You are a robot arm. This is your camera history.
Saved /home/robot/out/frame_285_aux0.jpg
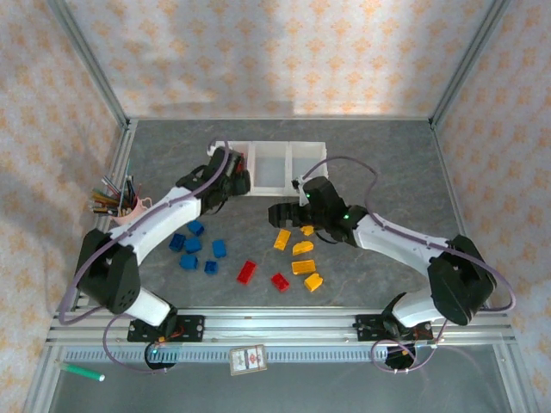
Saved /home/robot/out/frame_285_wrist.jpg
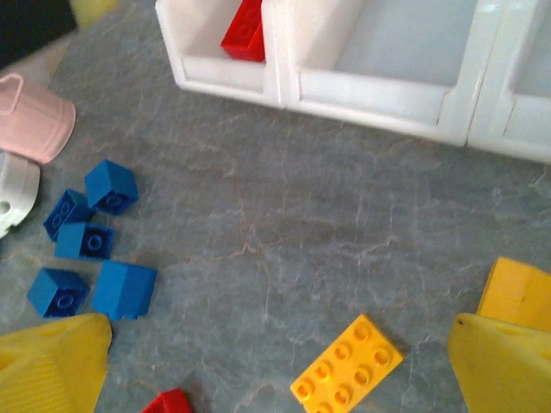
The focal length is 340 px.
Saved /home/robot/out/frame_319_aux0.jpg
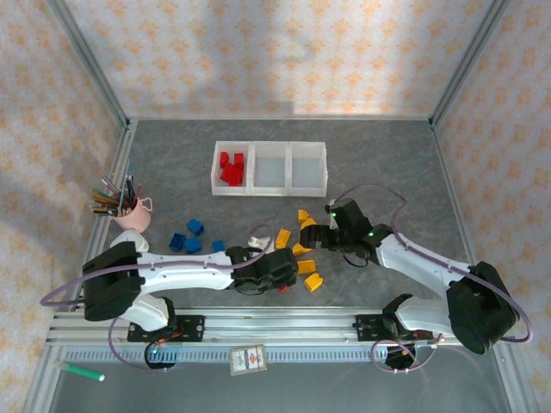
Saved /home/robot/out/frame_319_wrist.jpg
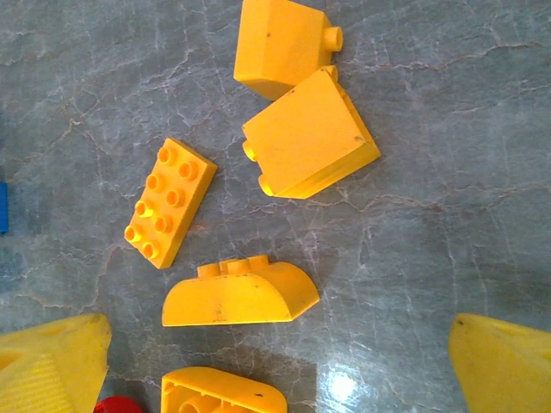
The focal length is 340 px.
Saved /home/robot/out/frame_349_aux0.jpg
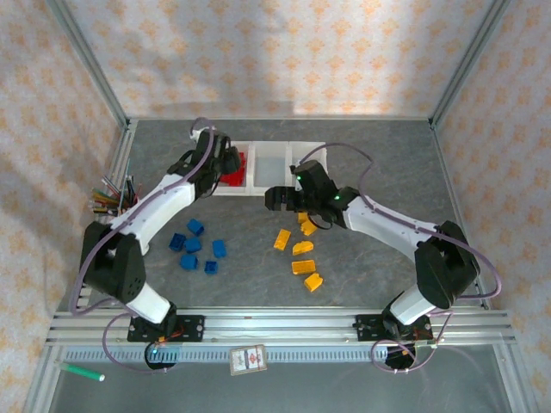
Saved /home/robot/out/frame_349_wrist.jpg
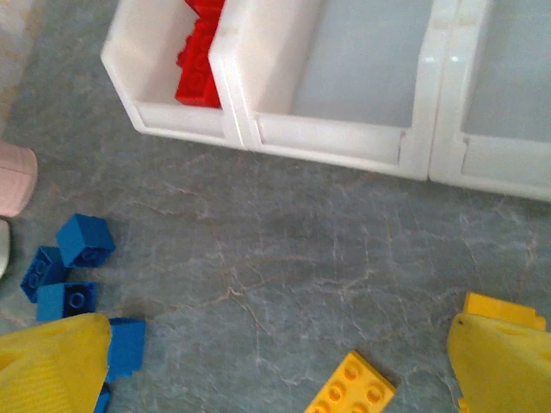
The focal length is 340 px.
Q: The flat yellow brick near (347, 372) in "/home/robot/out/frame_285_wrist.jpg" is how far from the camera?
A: Around 19.0 centimeters.
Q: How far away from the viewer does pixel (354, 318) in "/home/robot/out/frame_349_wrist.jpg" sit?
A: Around 21.2 centimeters.
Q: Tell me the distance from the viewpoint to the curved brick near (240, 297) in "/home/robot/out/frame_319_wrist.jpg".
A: Around 13.0 centimeters.
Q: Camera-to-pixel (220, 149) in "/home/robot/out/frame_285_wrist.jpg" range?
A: Around 29.7 centimeters.
